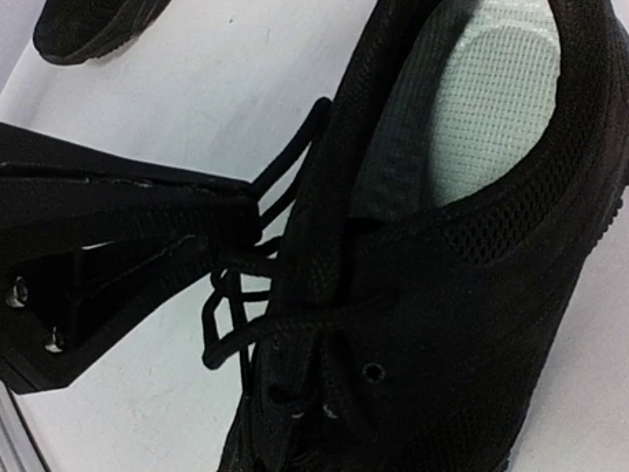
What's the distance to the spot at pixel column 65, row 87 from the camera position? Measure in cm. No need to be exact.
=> ~37 centimeters
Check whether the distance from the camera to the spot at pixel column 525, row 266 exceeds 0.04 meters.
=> yep
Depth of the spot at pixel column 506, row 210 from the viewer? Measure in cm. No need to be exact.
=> ~8 centimeters
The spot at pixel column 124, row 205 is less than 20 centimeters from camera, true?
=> yep
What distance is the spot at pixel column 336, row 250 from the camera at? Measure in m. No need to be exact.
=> ~0.08 meters
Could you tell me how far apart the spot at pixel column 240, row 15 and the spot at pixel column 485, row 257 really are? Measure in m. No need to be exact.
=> ~0.25 meters
